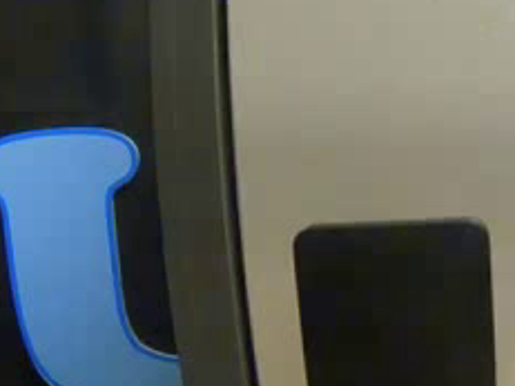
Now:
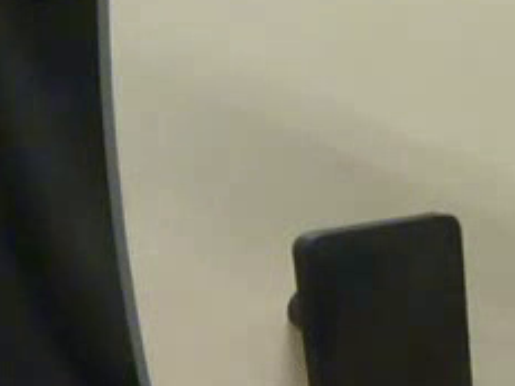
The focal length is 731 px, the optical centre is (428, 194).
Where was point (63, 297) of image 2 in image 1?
out of view
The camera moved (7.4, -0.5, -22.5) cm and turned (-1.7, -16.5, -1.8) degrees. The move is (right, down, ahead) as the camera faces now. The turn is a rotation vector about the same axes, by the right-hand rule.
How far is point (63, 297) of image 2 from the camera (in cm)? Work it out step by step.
Same point in image 1: out of view, so can't triangulate
Estimated depth ~ 93.5 cm
